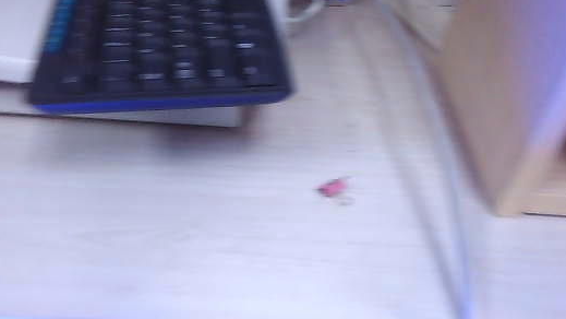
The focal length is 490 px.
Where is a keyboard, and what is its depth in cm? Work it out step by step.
Location: (154, 30)
Endpoints: (50, 24), (273, 24)
Span in the image = 273 - 50 = 223 px
True span ≈ 13.6 cm
Depth = focal length · true span / span in the image = 490 · 13.6 / 223 = 29.9 cm
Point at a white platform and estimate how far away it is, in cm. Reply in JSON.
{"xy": [82, 234], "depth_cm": 28.2}
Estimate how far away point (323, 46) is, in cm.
48.6
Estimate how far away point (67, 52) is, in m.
0.281
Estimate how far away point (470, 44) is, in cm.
38.0
